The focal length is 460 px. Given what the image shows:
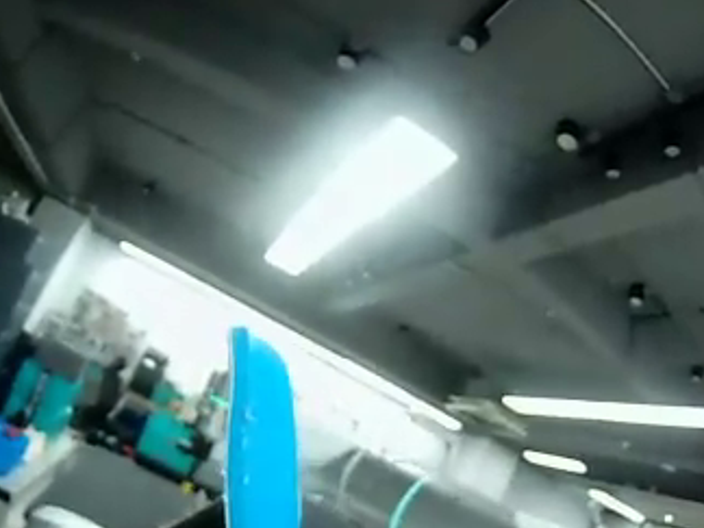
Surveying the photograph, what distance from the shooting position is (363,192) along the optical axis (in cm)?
235.5

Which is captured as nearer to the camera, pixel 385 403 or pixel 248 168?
pixel 248 168

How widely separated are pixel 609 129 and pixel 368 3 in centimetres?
129.2

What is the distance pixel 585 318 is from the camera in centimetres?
297.3

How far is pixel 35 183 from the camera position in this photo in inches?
156.05

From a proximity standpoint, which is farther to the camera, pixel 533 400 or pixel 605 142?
pixel 533 400

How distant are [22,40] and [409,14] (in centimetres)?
273.4

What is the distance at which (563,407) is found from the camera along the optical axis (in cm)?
388.7

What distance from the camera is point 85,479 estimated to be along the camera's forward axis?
58.35 inches

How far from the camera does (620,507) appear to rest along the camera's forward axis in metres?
4.807

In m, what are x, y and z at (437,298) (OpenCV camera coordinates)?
(0.744, 0.284, 3.929)

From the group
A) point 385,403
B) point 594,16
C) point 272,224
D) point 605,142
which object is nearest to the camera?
point 594,16

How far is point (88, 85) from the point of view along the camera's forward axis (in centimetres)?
312.7

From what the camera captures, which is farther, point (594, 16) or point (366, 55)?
point (366, 55)

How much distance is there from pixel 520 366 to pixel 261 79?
343.4 centimetres

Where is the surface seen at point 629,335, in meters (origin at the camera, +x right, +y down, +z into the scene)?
(2.231, 0.459, 3.154)

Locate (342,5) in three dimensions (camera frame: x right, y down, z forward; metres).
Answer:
(0.010, -1.283, 2.024)

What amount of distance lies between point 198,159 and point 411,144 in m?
2.256

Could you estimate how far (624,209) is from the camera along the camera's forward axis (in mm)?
1998

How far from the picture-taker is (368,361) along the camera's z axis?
4673 millimetres

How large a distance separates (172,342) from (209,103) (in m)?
2.464

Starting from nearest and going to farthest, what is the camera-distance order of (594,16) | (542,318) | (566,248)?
(594,16)
(566,248)
(542,318)

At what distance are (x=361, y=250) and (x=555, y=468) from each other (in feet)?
12.677
